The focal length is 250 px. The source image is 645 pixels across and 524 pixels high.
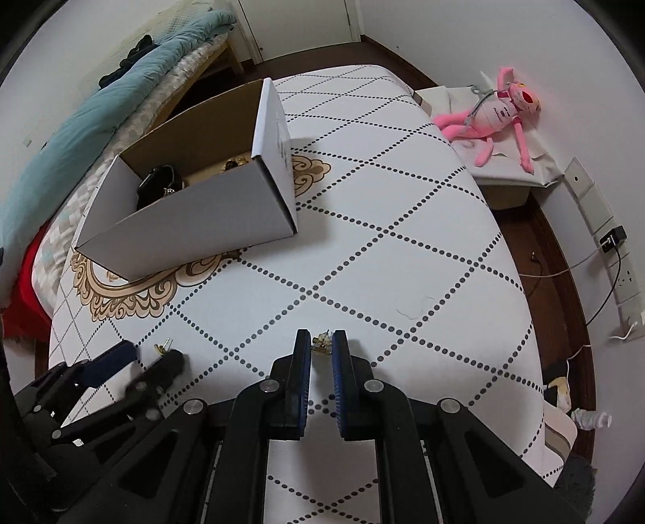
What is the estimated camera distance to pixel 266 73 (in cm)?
131.2

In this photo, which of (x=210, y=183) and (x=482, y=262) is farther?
(x=482, y=262)

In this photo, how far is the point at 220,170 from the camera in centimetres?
21.3

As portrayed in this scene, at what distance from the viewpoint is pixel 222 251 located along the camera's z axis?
0.171 metres

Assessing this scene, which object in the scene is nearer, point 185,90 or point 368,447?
point 368,447

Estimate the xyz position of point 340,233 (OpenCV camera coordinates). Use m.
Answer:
(0.013, -0.026, 0.161)

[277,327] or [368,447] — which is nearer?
[368,447]

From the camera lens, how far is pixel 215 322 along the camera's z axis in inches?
6.02

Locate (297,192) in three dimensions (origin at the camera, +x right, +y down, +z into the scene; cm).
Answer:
(-1.8, -6.2, 18.3)

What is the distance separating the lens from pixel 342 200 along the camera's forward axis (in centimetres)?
17.1

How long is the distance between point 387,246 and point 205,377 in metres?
0.144

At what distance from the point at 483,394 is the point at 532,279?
2.075 ft

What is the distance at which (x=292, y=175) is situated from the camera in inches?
7.24

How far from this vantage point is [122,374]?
0.150 meters

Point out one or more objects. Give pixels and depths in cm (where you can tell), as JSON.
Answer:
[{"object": "pink plush toy", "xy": [500, 113], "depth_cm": 41.0}, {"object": "white cardboard box", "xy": [194, 226], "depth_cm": 13.9}, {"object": "teal duvet", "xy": [81, 121]}, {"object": "patterned table", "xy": [403, 258], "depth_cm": 14.6}, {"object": "small gold earring", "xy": [321, 344], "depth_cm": 12.9}]

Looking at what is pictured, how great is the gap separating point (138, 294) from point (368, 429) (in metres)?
0.214

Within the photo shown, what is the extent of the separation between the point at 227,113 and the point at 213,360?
7.87 inches

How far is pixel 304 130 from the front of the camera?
0.216 meters
